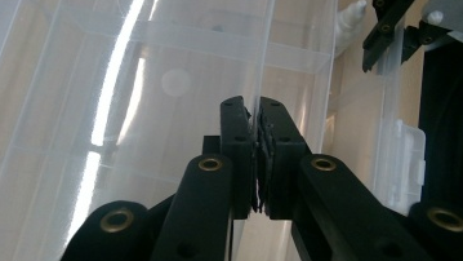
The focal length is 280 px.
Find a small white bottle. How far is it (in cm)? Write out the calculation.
Pixel: (350, 17)
Opposite edges: (336, 25), (360, 30)
Span in the image = sqrt((360 - 336)^2 + (30 - 25)^2) = 25 px
Actual span: about 2.2 cm
Depth = focal length * actual span / span in the image = 280 * 2.2 / 25 = 24.6 cm
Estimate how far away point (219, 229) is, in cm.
5.6
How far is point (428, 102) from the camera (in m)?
0.323
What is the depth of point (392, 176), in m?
0.191
